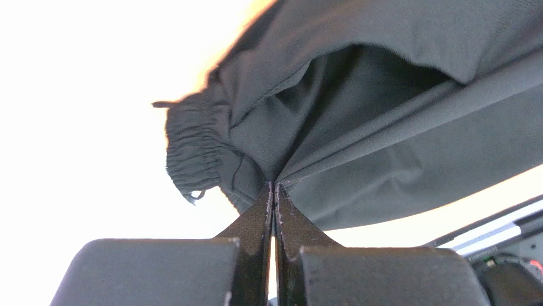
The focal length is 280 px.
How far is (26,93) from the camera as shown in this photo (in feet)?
0.768

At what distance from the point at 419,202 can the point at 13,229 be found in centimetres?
42.7

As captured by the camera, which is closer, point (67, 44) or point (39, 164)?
point (67, 44)

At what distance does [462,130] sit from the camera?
241 mm

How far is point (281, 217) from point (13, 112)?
0.280 metres

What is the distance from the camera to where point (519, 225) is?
315 mm

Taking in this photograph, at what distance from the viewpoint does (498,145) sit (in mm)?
246

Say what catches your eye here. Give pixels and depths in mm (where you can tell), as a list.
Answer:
- gathered elastic waistband (191, 146): 235 mm
- cloth (382, 146)

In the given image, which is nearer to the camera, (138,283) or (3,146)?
(138,283)

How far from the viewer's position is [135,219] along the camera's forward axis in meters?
0.295

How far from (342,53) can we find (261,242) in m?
0.167

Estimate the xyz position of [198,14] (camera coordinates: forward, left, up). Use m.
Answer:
(0.213, 0.060, 0.110)

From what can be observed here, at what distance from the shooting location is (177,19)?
0.702ft

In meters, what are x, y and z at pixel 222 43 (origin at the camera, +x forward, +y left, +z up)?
(0.223, 0.043, 0.091)

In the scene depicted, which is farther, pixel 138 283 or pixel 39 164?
pixel 39 164

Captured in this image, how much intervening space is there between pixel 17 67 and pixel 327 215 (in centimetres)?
29.9

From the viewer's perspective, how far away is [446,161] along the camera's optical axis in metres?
0.254

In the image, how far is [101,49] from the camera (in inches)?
8.71
